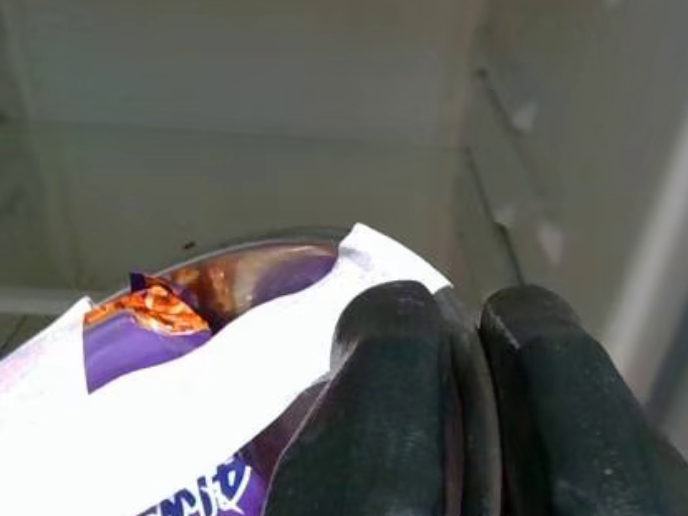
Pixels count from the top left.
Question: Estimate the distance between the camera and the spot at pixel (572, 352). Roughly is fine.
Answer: 7 centimetres

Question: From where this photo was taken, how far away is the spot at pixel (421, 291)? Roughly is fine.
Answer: 9 centimetres

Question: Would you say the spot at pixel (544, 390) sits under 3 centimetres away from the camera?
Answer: no

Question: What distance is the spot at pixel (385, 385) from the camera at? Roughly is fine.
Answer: 7 centimetres

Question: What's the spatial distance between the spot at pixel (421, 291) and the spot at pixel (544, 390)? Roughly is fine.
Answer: 3 centimetres

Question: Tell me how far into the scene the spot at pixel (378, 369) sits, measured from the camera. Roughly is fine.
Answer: 7 centimetres

